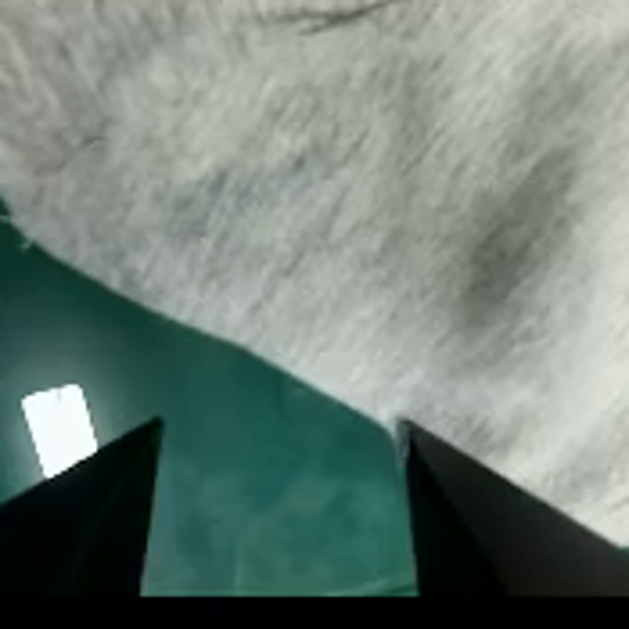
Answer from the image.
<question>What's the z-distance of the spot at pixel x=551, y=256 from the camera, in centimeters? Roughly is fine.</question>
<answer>The depth is 18 cm.</answer>
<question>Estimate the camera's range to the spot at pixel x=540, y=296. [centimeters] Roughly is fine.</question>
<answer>The camera is 18 cm from the spot at pixel x=540, y=296.</answer>
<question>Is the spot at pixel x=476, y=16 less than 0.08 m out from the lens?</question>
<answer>No.</answer>
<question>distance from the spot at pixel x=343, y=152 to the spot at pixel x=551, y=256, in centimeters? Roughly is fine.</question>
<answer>approx 5 cm</answer>
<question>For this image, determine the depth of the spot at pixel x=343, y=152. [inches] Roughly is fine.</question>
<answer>I'd say 6 in.</answer>
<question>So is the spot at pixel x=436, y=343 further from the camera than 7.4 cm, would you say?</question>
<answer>Yes.</answer>
